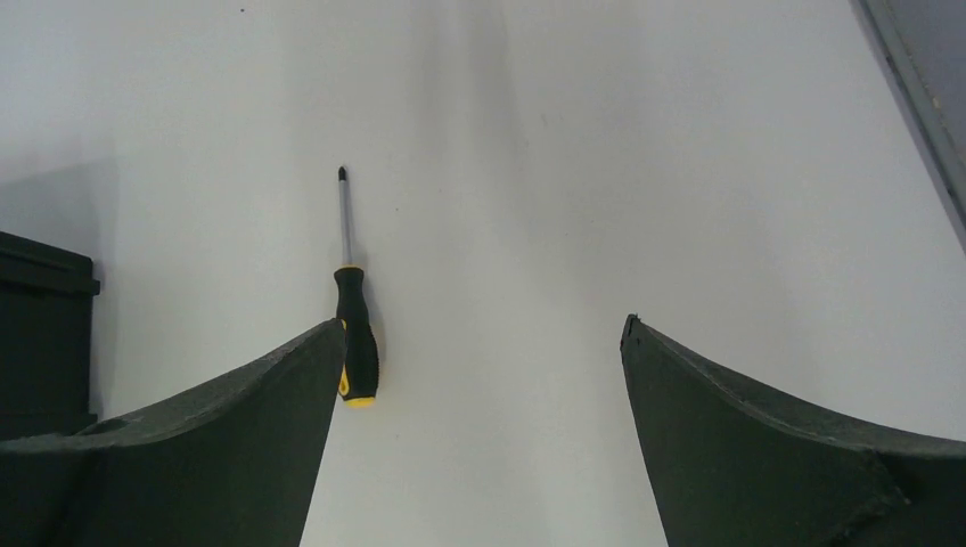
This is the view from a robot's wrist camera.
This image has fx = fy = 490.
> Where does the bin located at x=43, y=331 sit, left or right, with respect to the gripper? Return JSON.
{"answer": "left"}
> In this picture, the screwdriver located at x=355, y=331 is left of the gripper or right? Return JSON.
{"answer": "left"}
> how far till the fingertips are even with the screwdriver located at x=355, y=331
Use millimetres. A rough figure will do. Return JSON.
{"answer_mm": 71}
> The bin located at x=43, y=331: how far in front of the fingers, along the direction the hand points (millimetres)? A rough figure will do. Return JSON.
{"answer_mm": 77}
